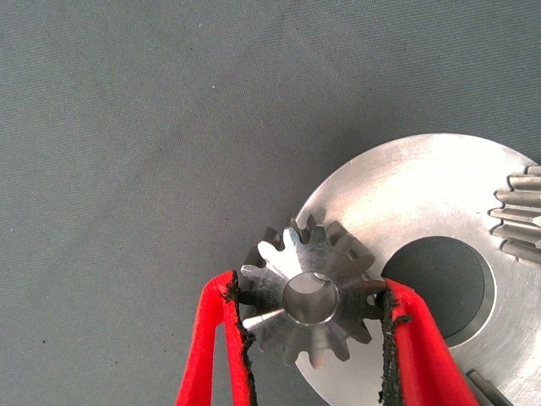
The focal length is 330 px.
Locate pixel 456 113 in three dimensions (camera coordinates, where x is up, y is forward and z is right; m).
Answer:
(0.040, 0.139, 0.077)

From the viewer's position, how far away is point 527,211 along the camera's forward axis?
0.12m

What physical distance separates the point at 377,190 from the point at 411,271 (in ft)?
0.13

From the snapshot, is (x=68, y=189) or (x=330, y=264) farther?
(x=68, y=189)

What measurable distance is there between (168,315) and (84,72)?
0.12 meters

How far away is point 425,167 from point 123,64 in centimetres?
13.8

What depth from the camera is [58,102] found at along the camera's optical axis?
149 millimetres

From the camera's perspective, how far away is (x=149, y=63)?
0.473ft

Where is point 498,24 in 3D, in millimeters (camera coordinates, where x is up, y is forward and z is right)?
(76, 135, 92)

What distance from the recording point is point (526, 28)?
135 mm

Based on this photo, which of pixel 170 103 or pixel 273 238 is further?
pixel 170 103

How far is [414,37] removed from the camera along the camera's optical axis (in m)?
0.14

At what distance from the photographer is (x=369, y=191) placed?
136 mm

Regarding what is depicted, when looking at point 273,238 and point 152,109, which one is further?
point 152,109

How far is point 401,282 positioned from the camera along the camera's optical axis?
0.478ft

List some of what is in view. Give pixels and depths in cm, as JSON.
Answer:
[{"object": "dark mat", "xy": [151, 126], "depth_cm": 14.6}, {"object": "small dark-grey toothed metal gear", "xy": [309, 297], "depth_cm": 9.3}, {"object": "flat round silver disc", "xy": [423, 198], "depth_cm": 13.6}]

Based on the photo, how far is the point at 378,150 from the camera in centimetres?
13.5

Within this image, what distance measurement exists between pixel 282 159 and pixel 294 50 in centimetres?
4.7
